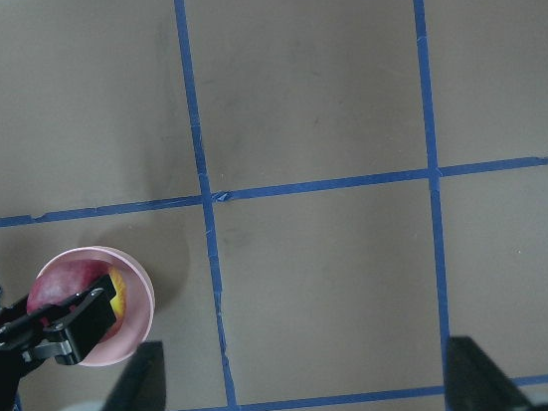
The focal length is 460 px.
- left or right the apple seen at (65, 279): left
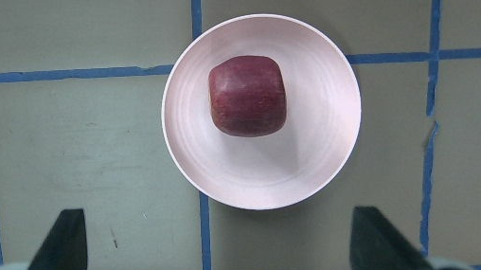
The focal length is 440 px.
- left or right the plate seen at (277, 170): right
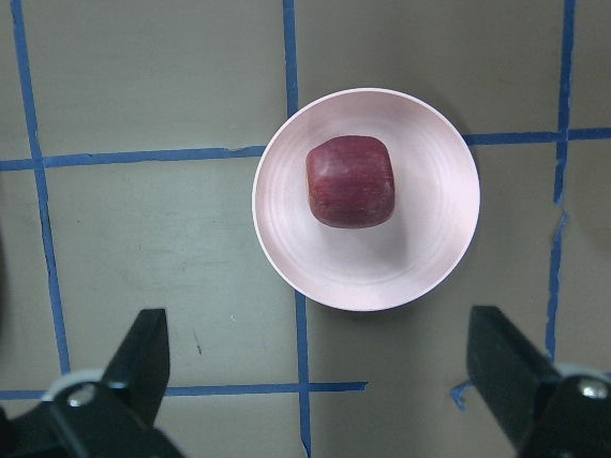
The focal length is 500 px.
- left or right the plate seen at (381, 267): right
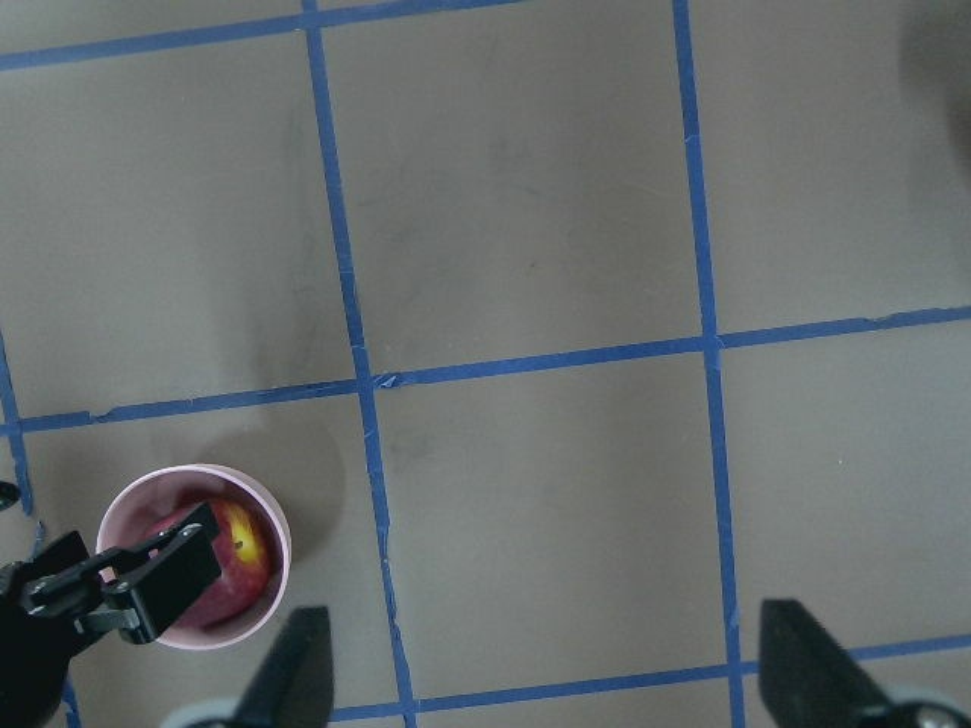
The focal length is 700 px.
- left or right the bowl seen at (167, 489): left
